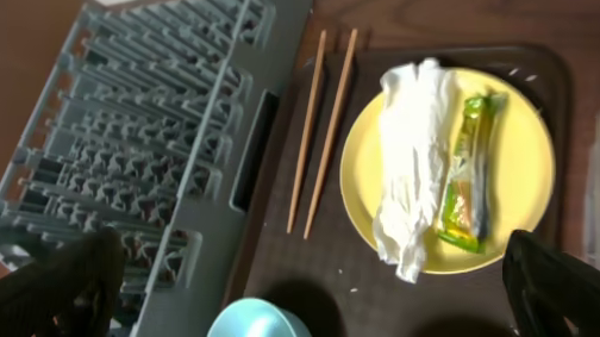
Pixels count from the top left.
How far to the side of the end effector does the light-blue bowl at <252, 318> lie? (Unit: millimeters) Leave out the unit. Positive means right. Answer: -56
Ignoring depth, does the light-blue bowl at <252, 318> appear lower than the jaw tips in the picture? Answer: yes
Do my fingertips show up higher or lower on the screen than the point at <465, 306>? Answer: higher
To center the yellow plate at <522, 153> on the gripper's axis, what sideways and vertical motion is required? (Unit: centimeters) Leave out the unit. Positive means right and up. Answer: [17.2, -8.2]
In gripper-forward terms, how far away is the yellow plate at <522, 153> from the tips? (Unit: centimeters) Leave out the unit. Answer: 20.2
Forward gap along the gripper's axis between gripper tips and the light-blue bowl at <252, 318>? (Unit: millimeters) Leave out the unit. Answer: 191
